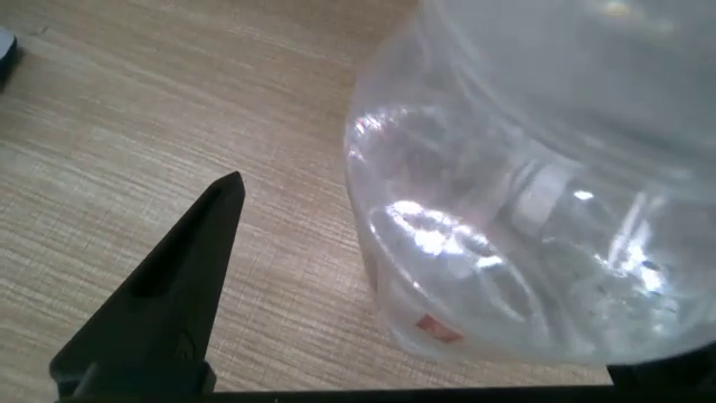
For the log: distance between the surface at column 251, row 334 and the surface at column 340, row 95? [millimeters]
135 millimeters
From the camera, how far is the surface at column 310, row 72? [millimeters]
218 millimeters
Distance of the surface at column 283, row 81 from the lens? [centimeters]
21.5 centimeters
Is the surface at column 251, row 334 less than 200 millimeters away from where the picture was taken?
Yes
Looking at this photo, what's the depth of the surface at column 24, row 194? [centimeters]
18.6 centimeters
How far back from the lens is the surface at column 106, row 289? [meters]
0.170 meters
